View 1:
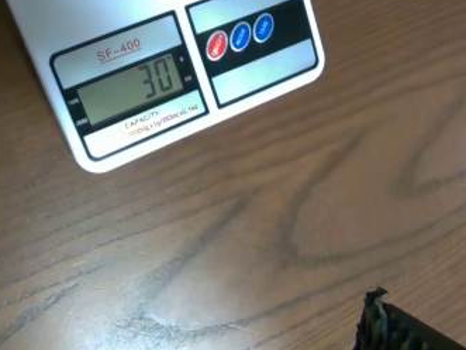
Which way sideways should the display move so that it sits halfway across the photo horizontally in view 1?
Right

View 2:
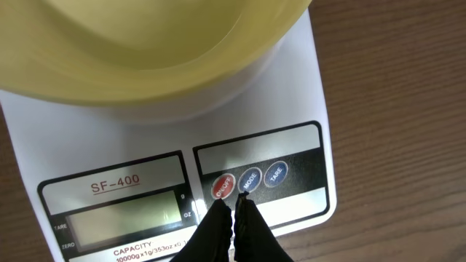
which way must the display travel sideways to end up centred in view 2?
Right

